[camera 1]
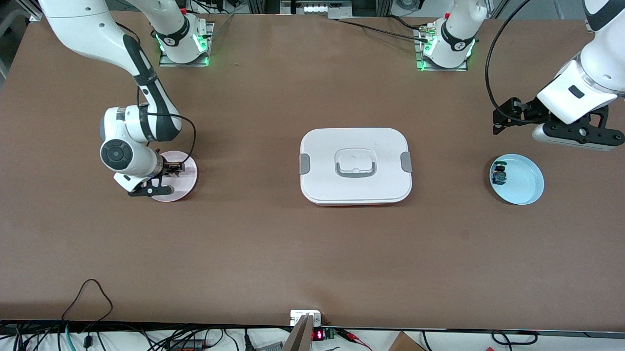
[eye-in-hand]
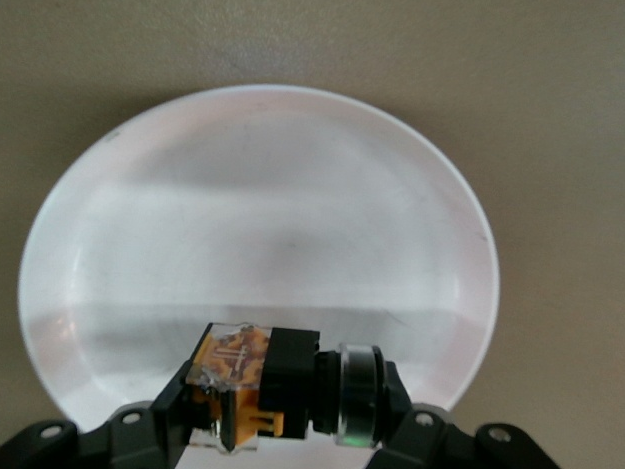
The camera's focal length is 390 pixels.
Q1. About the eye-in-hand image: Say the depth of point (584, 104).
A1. Around 0.148 metres.

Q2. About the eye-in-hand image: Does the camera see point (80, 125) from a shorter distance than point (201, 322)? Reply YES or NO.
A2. YES

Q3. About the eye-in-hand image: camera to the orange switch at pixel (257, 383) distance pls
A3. Close to 0.124 metres.

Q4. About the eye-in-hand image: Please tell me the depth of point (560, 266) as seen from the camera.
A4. Roughly 0.172 metres.

